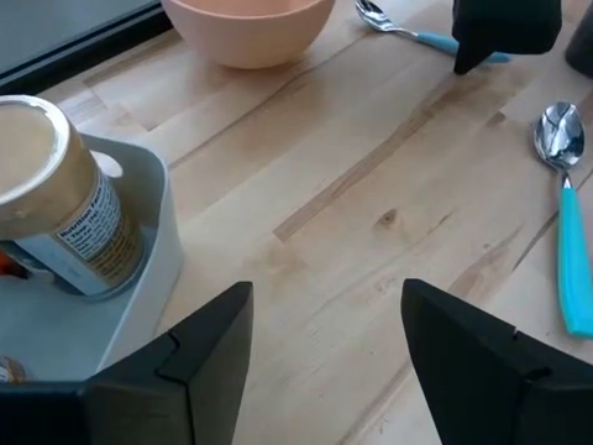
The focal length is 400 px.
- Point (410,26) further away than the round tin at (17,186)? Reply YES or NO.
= YES
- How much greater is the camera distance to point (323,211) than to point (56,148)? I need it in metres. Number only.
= 0.127
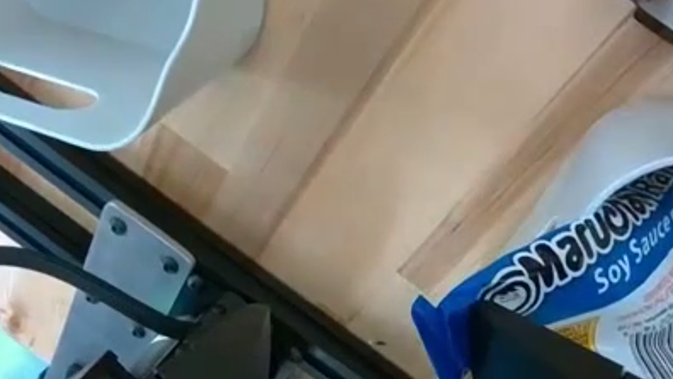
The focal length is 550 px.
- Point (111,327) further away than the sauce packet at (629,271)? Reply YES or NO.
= YES
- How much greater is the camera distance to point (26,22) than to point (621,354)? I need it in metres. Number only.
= 0.112
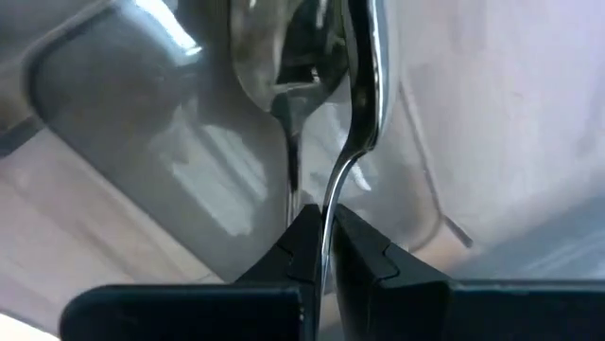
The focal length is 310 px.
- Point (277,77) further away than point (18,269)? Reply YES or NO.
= NO
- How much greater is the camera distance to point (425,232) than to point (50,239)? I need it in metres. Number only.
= 0.059
